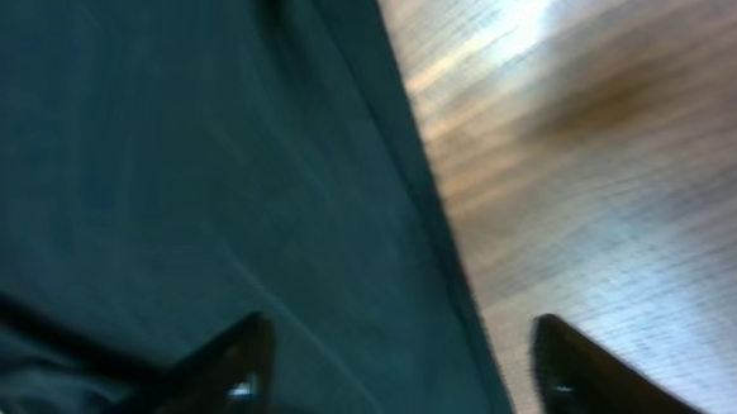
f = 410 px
### What forward distance along the approach axis separates the fingertips from the grey garment at (218, 193)?
11.1 cm

### How far should you strafe to line up with the grey garment at (218, 193)?
9.2 cm left

